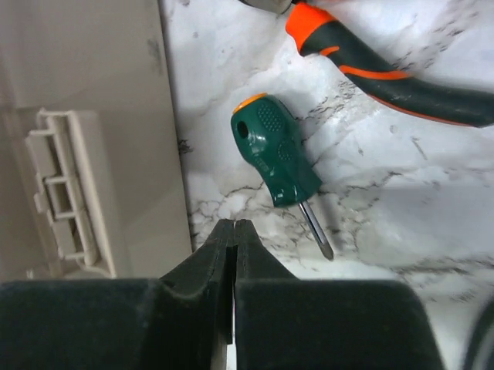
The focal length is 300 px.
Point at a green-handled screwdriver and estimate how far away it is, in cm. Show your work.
Pixel: (266, 131)
Opposite edges: (249, 98), (329, 259)
Size in pixels = sqrt((329 - 249)^2 + (259 - 98)^2) = 180 px
Actual size ≈ 9.8 cm
Depth = focal length * actual size / size in pixels = 300 * 9.8 / 180 = 16.3 cm
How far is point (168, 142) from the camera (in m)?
0.230
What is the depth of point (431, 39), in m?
0.119
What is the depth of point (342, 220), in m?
0.168
